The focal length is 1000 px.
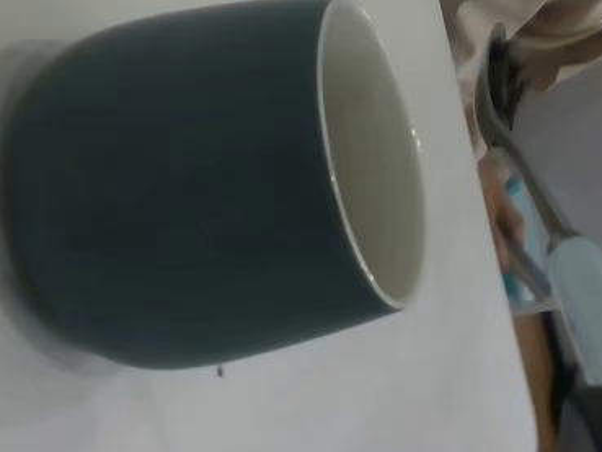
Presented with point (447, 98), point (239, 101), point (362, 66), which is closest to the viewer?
point (239, 101)

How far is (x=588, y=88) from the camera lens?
1443mm

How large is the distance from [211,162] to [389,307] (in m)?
0.056

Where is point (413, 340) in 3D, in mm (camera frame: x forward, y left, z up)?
(570, -64, -65)

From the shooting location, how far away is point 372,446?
47.3cm

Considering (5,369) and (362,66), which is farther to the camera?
(362,66)

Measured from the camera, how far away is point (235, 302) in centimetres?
23.8

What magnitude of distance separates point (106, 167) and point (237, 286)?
0.138ft

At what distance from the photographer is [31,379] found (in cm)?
25.0

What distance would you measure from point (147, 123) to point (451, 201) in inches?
20.18

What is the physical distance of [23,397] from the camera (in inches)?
9.69

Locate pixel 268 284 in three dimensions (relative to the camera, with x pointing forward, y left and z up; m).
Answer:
(0.234, 0.008, -0.014)

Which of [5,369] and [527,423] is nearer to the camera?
[5,369]

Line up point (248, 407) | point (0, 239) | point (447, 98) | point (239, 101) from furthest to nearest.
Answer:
point (447, 98), point (248, 407), point (0, 239), point (239, 101)

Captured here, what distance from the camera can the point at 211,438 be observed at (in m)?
0.328

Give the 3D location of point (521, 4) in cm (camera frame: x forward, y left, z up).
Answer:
(103.3, -22.5, 22.7)

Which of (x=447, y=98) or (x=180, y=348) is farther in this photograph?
(x=447, y=98)

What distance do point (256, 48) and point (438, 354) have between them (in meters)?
0.411

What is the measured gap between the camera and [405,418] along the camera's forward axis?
1.730ft

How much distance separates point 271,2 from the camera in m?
0.251

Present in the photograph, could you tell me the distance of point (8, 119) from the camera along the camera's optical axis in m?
0.261

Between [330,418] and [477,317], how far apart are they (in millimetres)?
325

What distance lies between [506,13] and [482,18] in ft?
0.082
